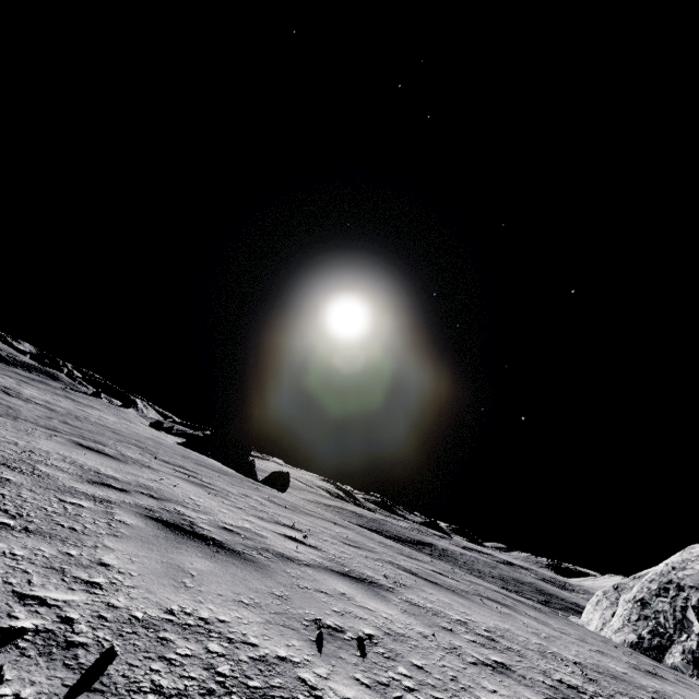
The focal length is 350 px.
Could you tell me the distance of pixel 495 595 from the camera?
279 inches

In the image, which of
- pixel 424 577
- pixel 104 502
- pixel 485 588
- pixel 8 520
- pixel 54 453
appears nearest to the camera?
pixel 8 520

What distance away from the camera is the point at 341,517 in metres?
65.7

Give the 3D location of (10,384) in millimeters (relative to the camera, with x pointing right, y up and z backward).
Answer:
(-16844, -1763, -17359)

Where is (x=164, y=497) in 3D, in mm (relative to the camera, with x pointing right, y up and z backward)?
(-2185, -1747, -4125)

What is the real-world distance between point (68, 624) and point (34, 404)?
1303 cm

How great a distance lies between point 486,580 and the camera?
52.6 metres

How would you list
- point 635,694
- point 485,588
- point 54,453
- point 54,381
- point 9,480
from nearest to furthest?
point 9,480 < point 635,694 < point 54,453 < point 485,588 < point 54,381

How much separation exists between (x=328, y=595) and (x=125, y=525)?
1.62 m

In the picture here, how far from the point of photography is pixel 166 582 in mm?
1916

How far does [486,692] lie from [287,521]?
464 cm

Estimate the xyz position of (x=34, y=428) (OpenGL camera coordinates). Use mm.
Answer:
(-5307, -1334, -5887)

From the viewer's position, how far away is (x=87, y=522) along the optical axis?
238 cm

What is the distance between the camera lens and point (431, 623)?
10.2 feet

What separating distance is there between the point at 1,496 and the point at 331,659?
2.33m

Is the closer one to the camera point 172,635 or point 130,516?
point 172,635

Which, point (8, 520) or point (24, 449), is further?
point (24, 449)

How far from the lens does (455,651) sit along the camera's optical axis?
2.58m

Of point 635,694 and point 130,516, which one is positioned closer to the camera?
point 130,516

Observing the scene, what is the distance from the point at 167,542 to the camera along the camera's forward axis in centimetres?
258

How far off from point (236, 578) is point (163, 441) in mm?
17078

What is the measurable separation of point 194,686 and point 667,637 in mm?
14091

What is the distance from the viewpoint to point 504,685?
227cm
